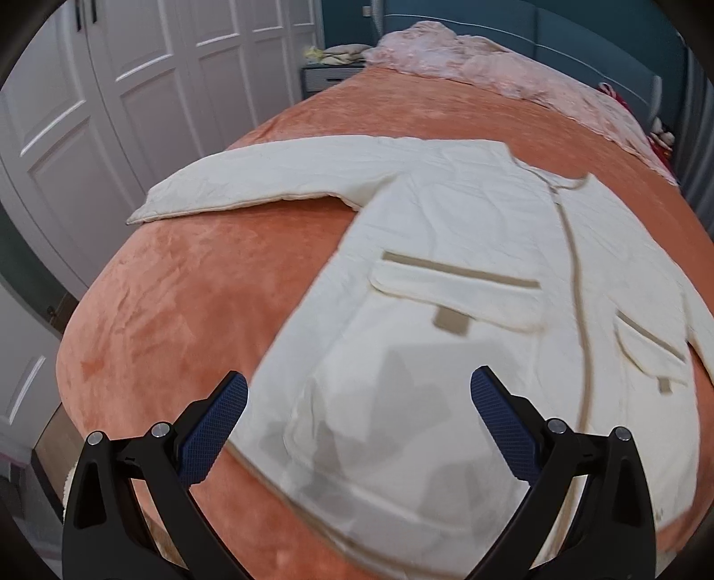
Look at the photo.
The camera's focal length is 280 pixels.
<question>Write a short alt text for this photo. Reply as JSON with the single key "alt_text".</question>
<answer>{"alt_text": "A cream zip-front jacket laid out on an orange bed cover, seen from above a two-fingered black gripper."}</answer>
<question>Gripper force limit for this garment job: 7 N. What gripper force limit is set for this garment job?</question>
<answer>7 N</answer>
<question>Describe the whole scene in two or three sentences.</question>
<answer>A cream jacket with a front zip and flap pockets is spread out on a bed with an orange cover. Behind it are a bunched pale pink cover and a blue headboard, with white panelled wardrobe doors to the left. Two black gripper fingers with blue textured pads reach in from the bottom of the view.</answer>
<question>Which object lies further away from the lens, the cream jacket at 469,321 or the orange blanket at 178,304?</question>
<answer>orange blanket</answer>
